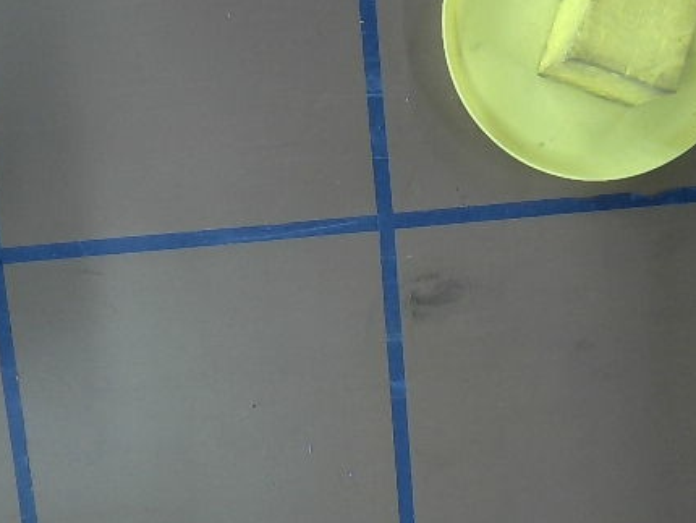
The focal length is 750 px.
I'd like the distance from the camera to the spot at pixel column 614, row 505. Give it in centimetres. 48.7 centimetres
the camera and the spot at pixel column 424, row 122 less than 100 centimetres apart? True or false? true
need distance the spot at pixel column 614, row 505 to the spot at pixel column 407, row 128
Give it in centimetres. 28.0 centimetres
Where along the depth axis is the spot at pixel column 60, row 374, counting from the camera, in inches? 18.6 inches
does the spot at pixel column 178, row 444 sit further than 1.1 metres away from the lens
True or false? false
